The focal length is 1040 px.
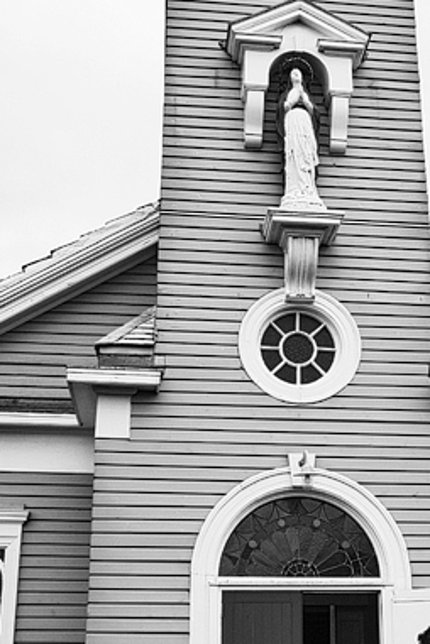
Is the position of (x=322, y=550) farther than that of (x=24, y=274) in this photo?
No

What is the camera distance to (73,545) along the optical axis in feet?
35.4

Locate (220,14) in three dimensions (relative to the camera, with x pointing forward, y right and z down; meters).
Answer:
(11.33, 0.07, -3.33)

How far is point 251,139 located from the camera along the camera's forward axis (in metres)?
10.8

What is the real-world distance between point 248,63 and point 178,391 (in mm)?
3534

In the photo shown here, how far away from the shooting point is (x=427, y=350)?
400 inches

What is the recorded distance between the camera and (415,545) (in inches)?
371

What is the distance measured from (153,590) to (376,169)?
490 centimetres

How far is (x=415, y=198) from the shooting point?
10844 millimetres

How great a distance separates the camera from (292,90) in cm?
1055

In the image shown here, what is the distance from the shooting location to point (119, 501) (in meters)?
9.32

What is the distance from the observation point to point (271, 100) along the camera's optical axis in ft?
36.1

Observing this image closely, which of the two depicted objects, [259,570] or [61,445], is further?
[61,445]

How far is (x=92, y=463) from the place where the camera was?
1104 centimetres

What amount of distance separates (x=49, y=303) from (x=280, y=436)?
3.57 m

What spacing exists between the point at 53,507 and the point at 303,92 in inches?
197

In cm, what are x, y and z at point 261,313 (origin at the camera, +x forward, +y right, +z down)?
(1017, 46, -8)

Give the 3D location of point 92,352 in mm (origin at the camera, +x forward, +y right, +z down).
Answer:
(11934, -1389, 350)

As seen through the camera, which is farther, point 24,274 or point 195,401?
point 24,274

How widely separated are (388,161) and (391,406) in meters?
2.74

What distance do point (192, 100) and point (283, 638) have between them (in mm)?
5510
